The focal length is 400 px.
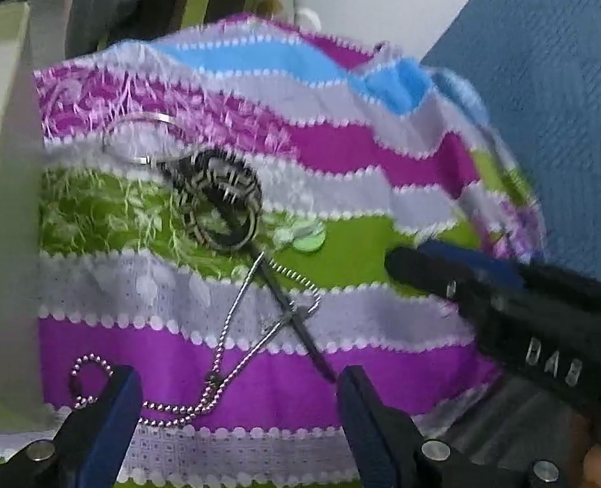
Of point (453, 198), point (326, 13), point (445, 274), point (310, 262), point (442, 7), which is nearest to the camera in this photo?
point (445, 274)

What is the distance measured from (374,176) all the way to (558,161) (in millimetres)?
212

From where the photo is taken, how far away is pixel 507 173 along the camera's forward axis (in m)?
0.37

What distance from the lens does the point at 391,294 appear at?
0.870 ft

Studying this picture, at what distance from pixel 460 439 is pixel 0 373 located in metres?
0.30

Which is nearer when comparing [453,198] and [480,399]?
[480,399]

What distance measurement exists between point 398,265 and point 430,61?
0.39 meters

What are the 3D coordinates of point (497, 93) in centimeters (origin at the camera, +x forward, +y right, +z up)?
(39.4, 23.0, 17.2)

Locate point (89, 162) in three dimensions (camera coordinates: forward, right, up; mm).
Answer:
(223, -131, 54)

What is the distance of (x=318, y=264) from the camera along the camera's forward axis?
0.856ft

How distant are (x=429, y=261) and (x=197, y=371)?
12.2cm

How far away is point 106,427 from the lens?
78 millimetres

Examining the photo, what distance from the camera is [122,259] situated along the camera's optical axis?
0.635 feet

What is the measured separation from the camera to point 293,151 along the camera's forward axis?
321 mm

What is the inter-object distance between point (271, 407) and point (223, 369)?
3.2 cm

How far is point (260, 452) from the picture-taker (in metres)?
0.18

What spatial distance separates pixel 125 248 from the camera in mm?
195

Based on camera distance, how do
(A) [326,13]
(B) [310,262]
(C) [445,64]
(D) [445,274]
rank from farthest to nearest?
(A) [326,13] > (C) [445,64] > (B) [310,262] > (D) [445,274]

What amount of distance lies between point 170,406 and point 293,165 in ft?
0.67

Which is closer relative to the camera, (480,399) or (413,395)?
(413,395)

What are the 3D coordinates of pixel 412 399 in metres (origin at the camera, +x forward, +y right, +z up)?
(0.229, 0.072, -0.094)

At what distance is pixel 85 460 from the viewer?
65mm

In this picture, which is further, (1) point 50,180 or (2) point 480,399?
(2) point 480,399
